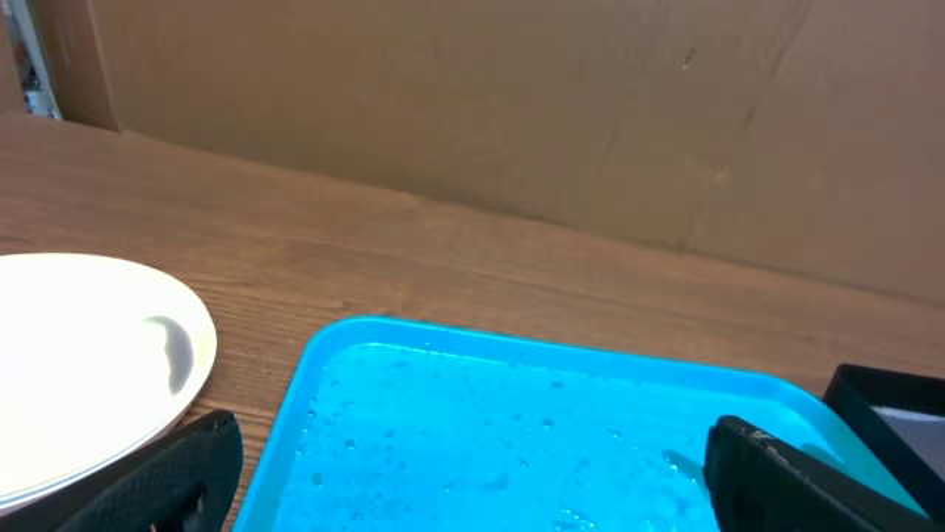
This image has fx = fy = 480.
In the direction the gripper is pointing, how far off is the white plate at (107,325)?
Something like 7.4 inches.
Would lining up on the white plate at (107,325) mean heading right?
No.
